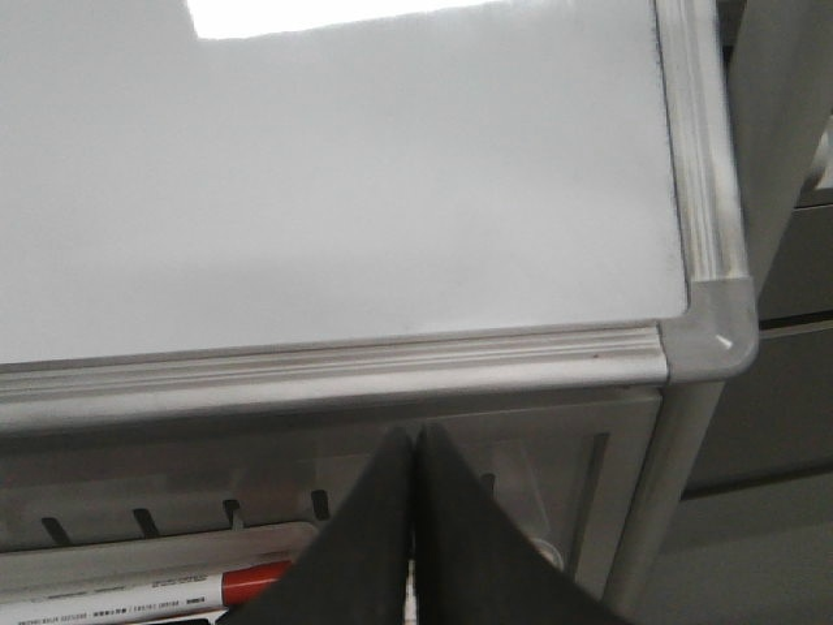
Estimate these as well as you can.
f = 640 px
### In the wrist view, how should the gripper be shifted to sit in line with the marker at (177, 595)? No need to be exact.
Move 110 millimeters left and 158 millimeters down to align with the marker at (177, 595).

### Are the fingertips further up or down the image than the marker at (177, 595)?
The fingertips are further up in the image.

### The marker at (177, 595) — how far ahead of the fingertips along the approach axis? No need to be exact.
130 millimeters forward.

